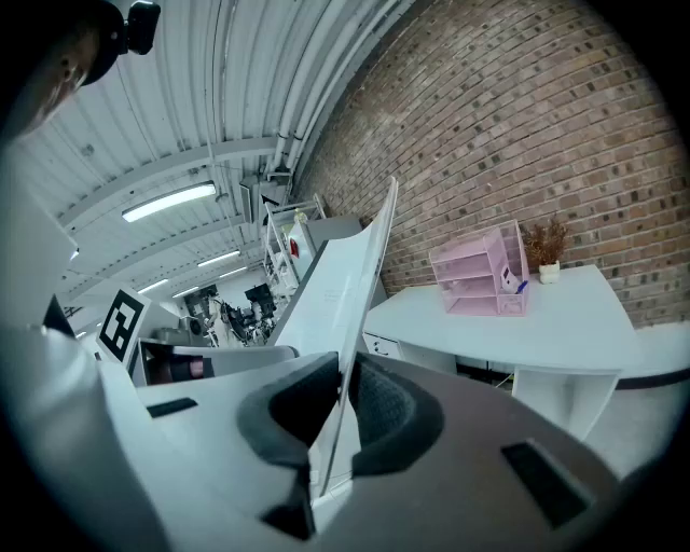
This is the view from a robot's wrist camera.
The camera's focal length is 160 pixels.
The camera is separated from point (x=471, y=217) by 0.7 m.
Comparing how far point (x=228, y=293) and point (x=360, y=195) are from the camera, the nearer is point (x=360, y=195).
From the lens, point (x=387, y=249) is about 1.3 m away.
Of point (x=354, y=128) and point (x=220, y=228), nearest the camera position is point (x=354, y=128).
Seen from the camera, point (x=321, y=190) lies at a depth of 1.8 m.
The Euclidean distance from point (x=360, y=195) to point (x=220, y=228) measures 2.9 m.
